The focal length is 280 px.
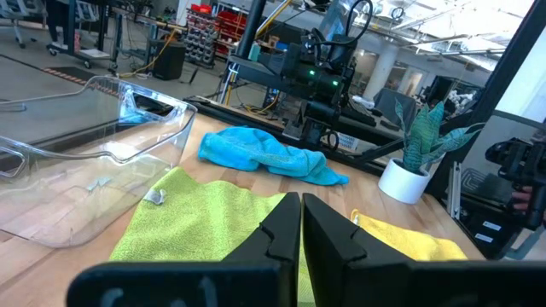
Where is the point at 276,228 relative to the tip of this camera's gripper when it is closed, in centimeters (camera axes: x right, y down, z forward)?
(-1.0, 0.0, -3.5)

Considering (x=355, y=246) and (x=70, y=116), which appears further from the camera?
(x=70, y=116)

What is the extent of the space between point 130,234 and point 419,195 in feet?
1.927

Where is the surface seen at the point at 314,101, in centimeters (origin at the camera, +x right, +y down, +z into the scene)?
(9.4, -13.3, 66.9)

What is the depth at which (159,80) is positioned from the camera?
3.228m

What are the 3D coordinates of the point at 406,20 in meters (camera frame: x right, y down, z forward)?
(1.695, -1.762, 3.539)

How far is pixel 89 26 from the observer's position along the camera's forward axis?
3.407 meters

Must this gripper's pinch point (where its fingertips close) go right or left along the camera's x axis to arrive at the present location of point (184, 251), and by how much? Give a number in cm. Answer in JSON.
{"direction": "left", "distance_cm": 9.5}

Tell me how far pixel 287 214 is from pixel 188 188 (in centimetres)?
27.6

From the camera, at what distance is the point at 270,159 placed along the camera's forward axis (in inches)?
18.96

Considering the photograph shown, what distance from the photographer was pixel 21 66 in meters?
2.456

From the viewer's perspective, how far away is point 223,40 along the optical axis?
385.5 centimetres

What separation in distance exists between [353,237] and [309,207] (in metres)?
0.024

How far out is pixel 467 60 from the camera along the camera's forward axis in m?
3.358

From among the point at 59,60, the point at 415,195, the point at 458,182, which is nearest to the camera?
the point at 415,195

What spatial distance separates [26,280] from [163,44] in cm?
365.2

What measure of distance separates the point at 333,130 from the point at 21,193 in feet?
2.013

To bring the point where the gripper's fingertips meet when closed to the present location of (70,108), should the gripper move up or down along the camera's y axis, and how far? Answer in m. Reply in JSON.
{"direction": "up", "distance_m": 0.088}

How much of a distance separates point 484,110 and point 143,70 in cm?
355.1

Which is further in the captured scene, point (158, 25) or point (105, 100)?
point (158, 25)

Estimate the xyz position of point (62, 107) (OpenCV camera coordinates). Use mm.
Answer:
(-305, -71, 391)

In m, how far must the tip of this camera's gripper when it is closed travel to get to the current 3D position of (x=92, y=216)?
0.237

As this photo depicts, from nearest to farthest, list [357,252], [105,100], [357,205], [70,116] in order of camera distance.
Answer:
[357,252], [70,116], [105,100], [357,205]

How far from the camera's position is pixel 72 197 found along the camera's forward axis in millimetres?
268

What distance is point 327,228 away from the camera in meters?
0.074

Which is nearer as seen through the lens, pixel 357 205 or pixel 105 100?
pixel 105 100

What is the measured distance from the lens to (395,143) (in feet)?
2.257
